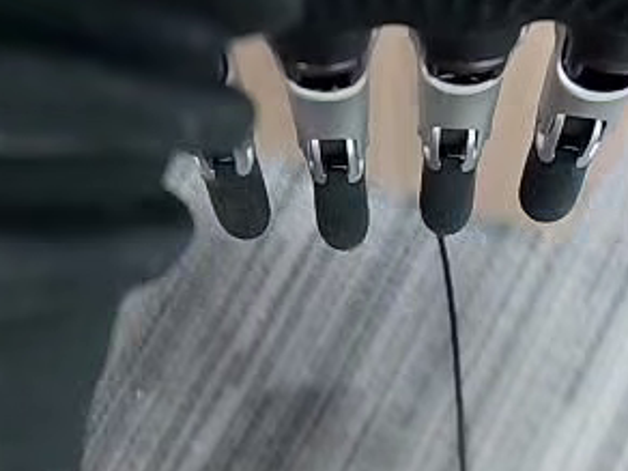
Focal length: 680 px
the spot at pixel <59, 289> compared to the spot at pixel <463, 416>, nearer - the spot at pixel <59, 289>
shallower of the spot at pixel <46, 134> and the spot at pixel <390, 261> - the spot at pixel <46, 134>
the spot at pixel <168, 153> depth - 3 inches
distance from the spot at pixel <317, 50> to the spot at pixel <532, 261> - 22 inches
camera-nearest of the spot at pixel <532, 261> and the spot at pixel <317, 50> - the spot at pixel <317, 50>
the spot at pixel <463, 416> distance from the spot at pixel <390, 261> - 6 inches
